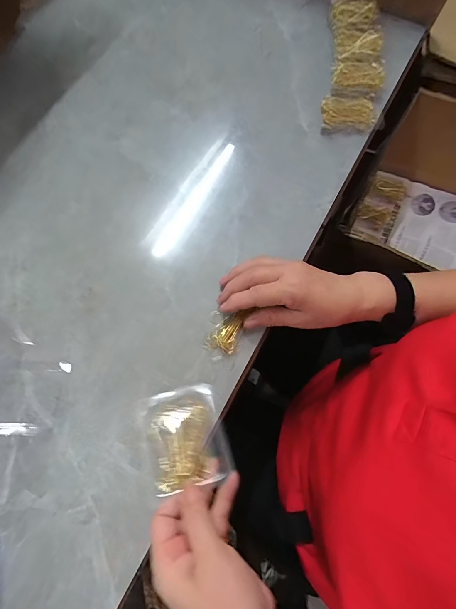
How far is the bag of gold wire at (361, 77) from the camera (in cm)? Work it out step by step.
Edges: (331, 78), (384, 78)
Physical span ≈ 7.4 cm
Span in the image = 384 - 331 = 53 px
Focal length ≈ 320 px
Depth = focal length × physical span / span in the image = 320 × 7.4 / 53 = 44.7 cm
